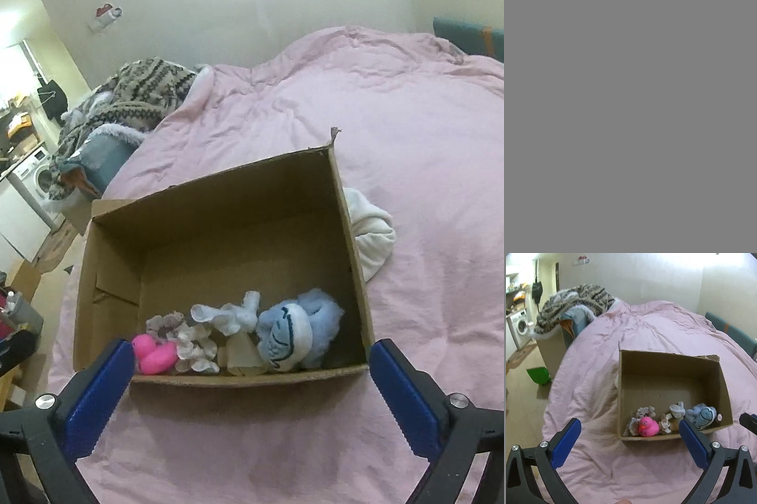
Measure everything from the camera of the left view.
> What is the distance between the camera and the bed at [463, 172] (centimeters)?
That's 34.2 centimeters.
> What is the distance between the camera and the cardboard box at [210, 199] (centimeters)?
That's 29.2 centimeters.
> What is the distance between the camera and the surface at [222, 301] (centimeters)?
That's 32.0 centimeters.
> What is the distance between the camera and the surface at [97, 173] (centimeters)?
That's 59.3 centimeters.
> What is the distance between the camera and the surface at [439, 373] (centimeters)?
That's 19.3 centimeters.
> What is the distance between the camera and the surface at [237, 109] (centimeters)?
That's 88.6 centimeters.
